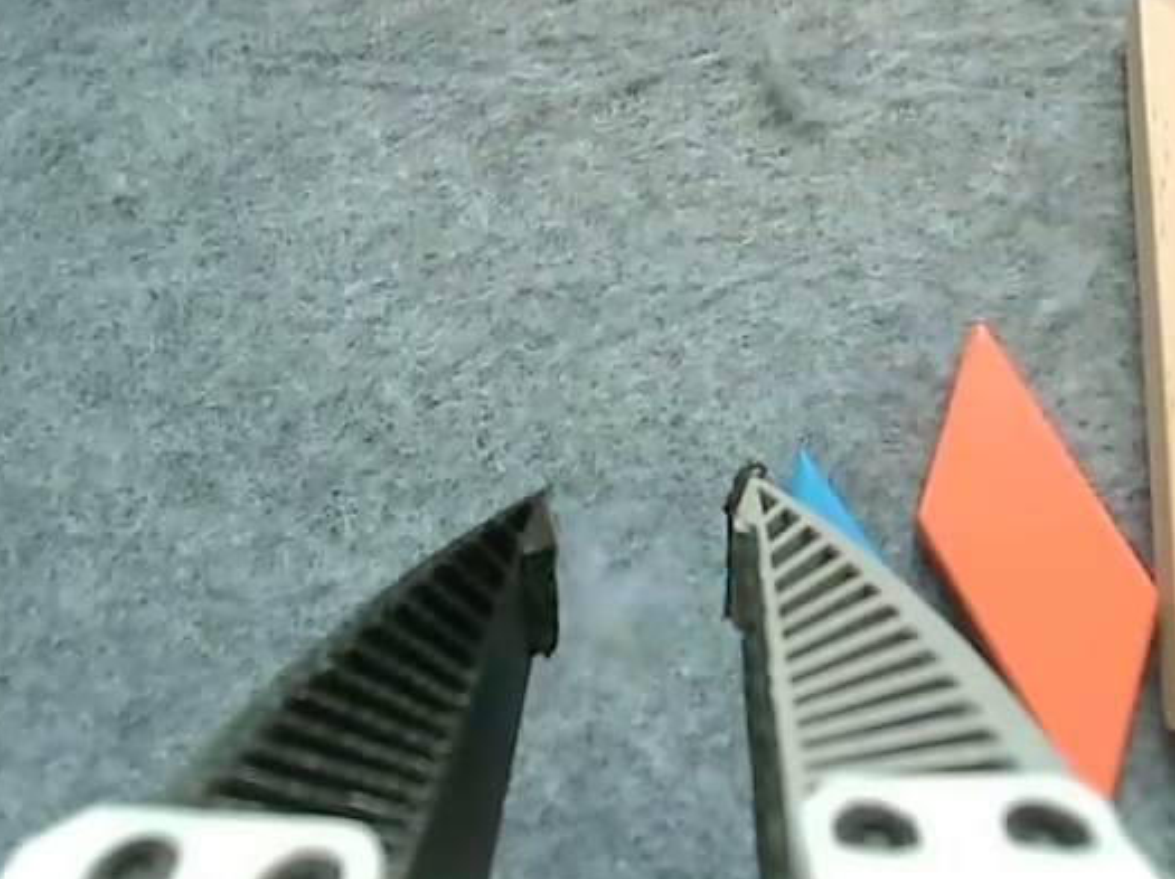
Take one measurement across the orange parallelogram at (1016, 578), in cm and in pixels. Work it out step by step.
True size ≈ 2.6 cm
Opposite edges: (959, 616), (1111, 516)
Size in the image = sqrt((1111 - 959)^2 + (616 - 516)^2) = 182 px
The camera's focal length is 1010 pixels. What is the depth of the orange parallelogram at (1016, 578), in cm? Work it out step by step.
Depth = focal length * true size / size in the image = 1010 * 2.6 / 182 = 14.4 cm
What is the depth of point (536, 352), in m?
0.183
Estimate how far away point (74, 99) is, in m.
0.225
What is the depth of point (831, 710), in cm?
8.6
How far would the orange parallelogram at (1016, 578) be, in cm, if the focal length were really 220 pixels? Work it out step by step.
Depth = focal length * true size / size in the image = 220 * 2.6 / 182 = 3.1 cm
